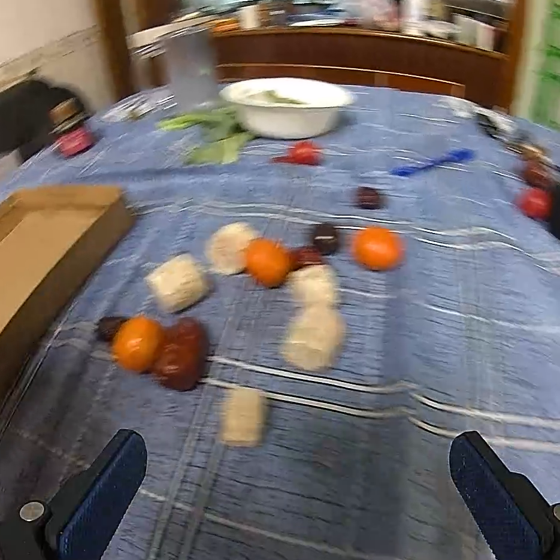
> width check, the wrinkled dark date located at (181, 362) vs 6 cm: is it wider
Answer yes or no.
no
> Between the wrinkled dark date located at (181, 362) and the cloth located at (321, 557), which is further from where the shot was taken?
wrinkled dark date
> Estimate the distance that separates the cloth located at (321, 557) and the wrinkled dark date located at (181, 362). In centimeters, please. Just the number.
12.1
